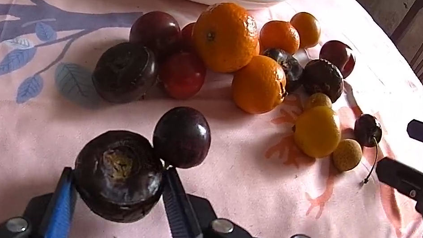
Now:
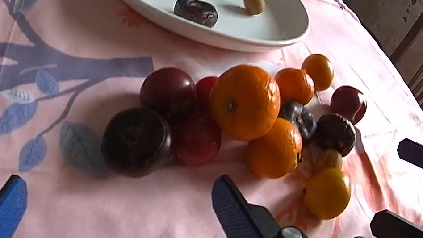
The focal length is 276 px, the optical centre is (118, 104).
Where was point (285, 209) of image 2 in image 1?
[275, 146]
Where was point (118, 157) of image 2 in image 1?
[106, 82]
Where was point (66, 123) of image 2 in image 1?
[61, 64]
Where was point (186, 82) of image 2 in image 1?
[172, 23]
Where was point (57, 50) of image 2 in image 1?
[56, 7]
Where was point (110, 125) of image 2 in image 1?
[101, 57]
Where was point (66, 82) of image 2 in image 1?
[63, 32]
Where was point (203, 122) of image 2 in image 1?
[186, 55]
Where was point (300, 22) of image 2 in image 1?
out of view
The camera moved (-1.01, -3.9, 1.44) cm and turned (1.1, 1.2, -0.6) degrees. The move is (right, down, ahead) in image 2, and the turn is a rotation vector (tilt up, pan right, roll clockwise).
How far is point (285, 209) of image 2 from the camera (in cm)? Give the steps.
In image 1: (275, 146)
Lens distortion: too large to triangulate
Depth by eye ≈ 15.3 cm
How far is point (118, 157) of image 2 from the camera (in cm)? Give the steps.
In image 1: (106, 82)
Lens distortion: small
Without the rotation = (106, 82) rotated by (-1.1, -1.2, 0.6) degrees = (100, 87)
Parallax in y = 87 − 157 = -70 px
Pixels from centre = 87 − 104 = -17 px
Depth = (focal length × move down − pixels from centre × move ahead) ÷ parallax = (276 × (-3.9) − (-17) × 1.44) ÷ (-70) = (-1076.4 − (-24.48)) ÷ (-70) = -1051.92 ÷ (-70) = 15.0 cm
